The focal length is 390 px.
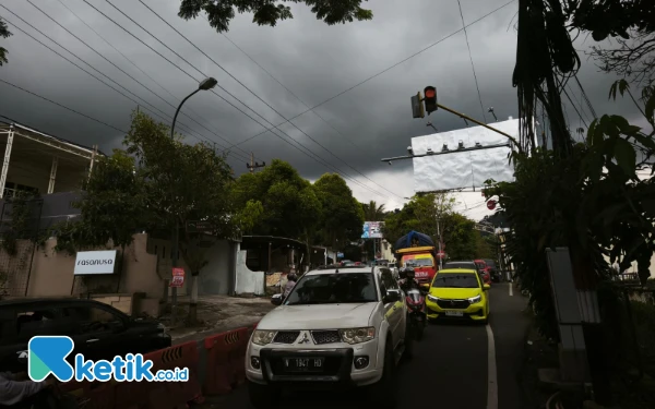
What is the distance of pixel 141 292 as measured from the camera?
499 inches

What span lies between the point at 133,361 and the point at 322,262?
119 feet

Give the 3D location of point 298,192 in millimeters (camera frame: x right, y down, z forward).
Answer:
(-2548, -1058, 33969)

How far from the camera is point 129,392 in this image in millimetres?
4172

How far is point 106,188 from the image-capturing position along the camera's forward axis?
12.5 m

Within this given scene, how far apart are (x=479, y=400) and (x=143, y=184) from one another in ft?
34.8

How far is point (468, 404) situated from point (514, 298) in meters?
15.1

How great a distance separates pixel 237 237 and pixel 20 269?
33.4 feet

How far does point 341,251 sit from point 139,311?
34903 mm

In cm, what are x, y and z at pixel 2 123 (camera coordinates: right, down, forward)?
(-1696, -422, 2014)

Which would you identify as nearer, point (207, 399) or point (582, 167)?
point (582, 167)

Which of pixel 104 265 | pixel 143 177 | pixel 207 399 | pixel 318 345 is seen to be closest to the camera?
pixel 318 345

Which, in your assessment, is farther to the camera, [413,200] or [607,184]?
[413,200]

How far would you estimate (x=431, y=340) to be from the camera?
9.12 metres

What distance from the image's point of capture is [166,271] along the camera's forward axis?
49.8ft

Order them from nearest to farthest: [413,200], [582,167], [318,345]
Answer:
[582,167], [318,345], [413,200]

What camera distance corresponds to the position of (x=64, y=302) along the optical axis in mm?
5500

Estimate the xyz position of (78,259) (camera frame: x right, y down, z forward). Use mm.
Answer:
(-9011, 1972, 13930)

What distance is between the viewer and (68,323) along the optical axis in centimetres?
540

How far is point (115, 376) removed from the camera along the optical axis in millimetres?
4102

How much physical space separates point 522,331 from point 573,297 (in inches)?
229

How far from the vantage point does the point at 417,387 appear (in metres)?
5.54

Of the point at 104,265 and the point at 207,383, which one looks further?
the point at 104,265
